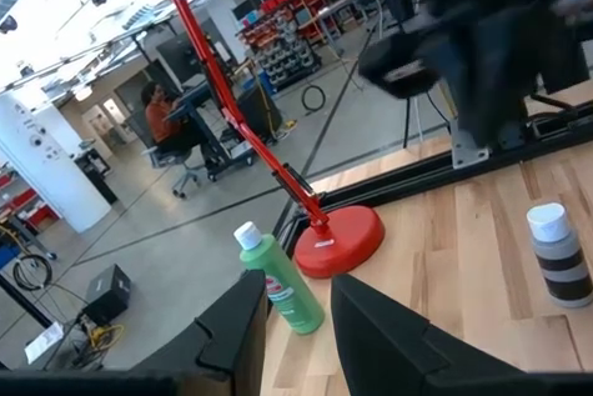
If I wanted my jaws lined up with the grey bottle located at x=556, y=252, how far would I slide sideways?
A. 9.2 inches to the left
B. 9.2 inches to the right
B
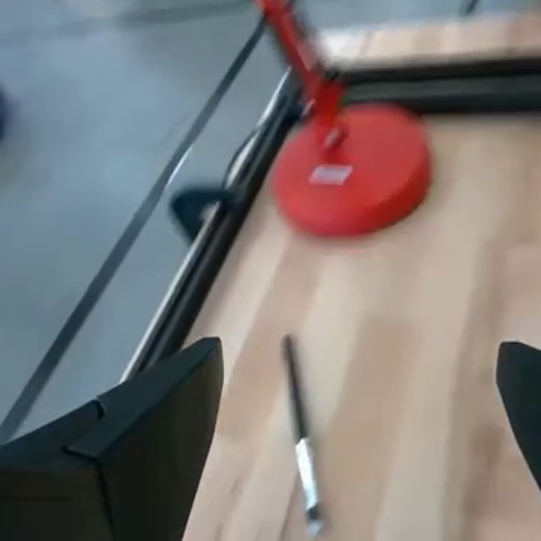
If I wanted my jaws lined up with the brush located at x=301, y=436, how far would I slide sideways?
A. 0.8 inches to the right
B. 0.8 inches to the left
B
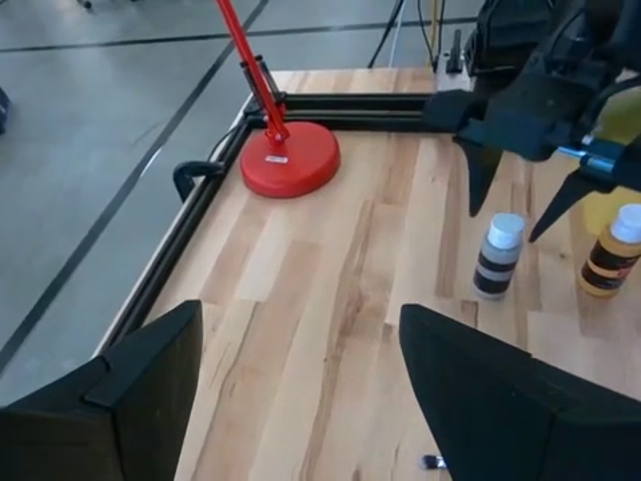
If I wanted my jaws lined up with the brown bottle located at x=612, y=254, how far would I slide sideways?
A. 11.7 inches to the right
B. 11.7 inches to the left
A
